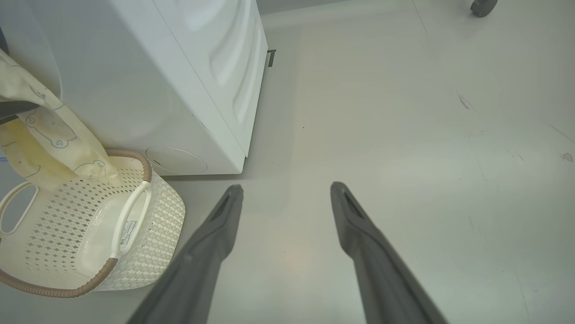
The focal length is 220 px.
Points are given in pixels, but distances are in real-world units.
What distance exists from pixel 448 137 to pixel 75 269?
0.812 m

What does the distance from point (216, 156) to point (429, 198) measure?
38.8cm

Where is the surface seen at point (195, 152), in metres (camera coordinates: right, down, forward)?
(-0.165, -0.015, 0.389)

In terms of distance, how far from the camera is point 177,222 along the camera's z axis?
0.415 metres

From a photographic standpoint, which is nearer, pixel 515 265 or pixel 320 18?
pixel 515 265

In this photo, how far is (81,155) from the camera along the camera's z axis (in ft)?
1.181

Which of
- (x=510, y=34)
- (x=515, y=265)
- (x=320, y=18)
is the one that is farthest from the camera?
(x=320, y=18)

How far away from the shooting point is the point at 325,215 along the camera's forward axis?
15.94 inches

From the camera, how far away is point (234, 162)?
1.376ft

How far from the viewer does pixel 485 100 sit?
472mm

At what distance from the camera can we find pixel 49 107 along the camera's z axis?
281 mm

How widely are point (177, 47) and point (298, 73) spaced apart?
1.324 feet

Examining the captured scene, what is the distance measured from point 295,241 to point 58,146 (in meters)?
0.426

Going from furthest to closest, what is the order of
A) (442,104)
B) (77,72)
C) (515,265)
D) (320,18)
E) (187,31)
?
1. (320,18)
2. (442,104)
3. (515,265)
4. (187,31)
5. (77,72)

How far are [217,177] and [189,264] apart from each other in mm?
447

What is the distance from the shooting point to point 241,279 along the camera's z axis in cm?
37.5

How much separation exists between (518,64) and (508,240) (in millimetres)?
448

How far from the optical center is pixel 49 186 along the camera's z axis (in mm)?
421

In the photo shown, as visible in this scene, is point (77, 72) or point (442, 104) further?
point (442, 104)

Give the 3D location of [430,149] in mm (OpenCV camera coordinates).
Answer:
(285, -23, 437)

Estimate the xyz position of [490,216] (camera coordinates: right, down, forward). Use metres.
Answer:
(0.339, 0.092, 0.357)

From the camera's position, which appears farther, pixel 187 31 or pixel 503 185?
pixel 503 185

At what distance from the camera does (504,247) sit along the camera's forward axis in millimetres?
330
